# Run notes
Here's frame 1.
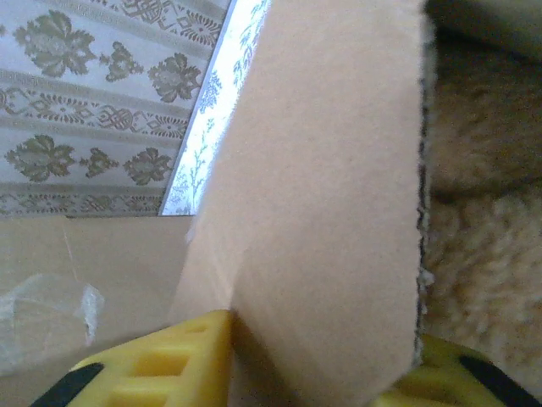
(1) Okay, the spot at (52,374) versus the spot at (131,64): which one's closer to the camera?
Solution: the spot at (52,374)
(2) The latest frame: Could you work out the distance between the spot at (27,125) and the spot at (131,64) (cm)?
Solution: 14.1 centimetres
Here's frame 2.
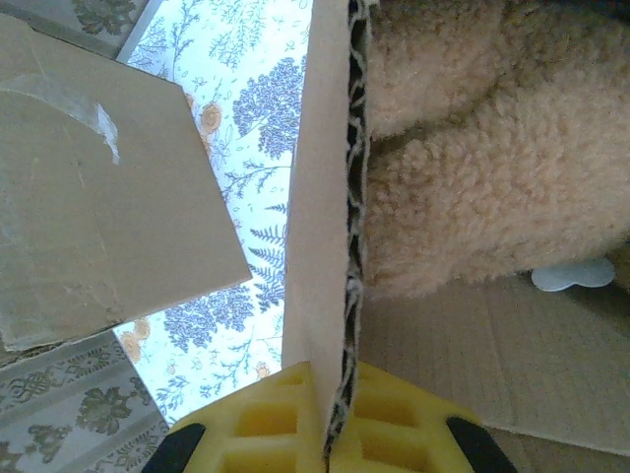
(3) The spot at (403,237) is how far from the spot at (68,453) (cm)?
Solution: 54.9 centimetres
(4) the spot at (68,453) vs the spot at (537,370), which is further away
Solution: the spot at (68,453)
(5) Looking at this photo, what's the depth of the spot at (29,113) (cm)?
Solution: 25.2 centimetres
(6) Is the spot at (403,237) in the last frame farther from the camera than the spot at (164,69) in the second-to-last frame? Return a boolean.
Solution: false
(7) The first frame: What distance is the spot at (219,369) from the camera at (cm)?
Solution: 7.5 centimetres
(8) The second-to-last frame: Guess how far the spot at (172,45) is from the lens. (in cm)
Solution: 41.6 centimetres
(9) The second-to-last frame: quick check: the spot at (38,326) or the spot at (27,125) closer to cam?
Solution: the spot at (38,326)
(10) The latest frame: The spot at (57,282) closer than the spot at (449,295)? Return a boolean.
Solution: false
